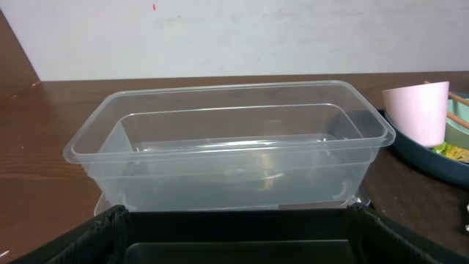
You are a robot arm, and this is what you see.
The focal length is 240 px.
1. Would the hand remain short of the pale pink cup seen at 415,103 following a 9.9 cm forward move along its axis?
yep
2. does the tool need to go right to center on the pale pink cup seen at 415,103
yep
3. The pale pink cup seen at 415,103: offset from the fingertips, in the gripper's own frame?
right: 23.2 cm, down: 2.9 cm, forward: 21.9 cm
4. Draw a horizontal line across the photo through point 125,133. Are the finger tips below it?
yep
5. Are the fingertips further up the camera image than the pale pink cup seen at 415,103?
nope
